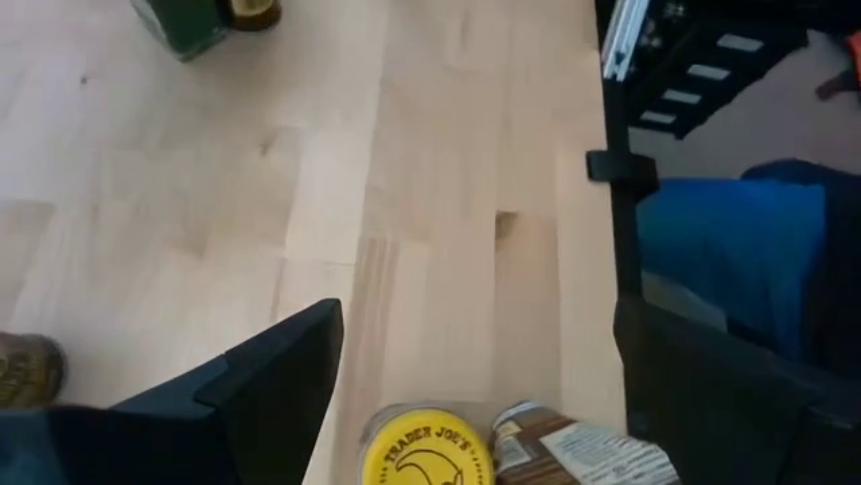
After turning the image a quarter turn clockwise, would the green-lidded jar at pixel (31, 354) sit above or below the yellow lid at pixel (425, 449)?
above
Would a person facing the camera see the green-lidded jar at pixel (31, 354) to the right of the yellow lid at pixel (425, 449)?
yes
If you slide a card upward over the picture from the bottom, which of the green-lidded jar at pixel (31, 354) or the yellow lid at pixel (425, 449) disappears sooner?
the yellow lid
